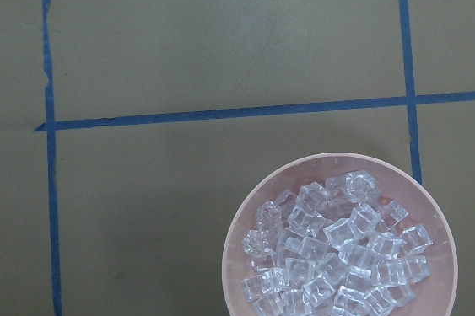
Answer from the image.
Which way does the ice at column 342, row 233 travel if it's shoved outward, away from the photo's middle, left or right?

right

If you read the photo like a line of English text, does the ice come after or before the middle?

after

